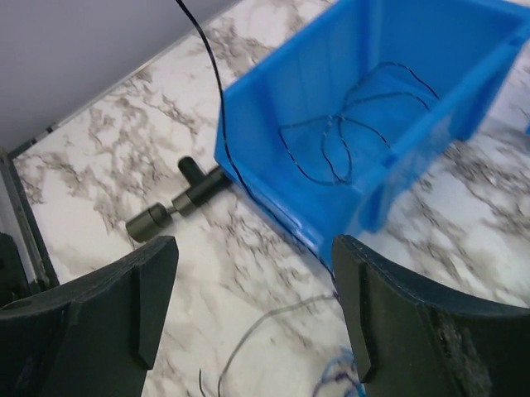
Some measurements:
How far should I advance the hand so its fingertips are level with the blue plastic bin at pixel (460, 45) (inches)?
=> approx. 8.3 inches
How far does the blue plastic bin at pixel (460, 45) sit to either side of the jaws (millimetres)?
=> 182 millimetres to the right
